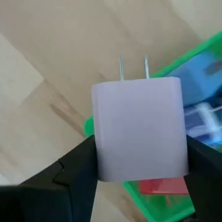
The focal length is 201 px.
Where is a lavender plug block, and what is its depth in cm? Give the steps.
Position in the image: (139, 126)
Opposite edges: (136, 80), (143, 179)
Apparent span = sqrt((143 - 136)**2 + (179 - 80)**2) = 99 px
Actual span ~ 4.3 cm
Distance = focal length * actual span / apparent span = 201 * 4.3 / 99 = 8.7 cm
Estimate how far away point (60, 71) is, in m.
0.205
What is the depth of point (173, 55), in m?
0.197
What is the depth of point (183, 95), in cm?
13.7
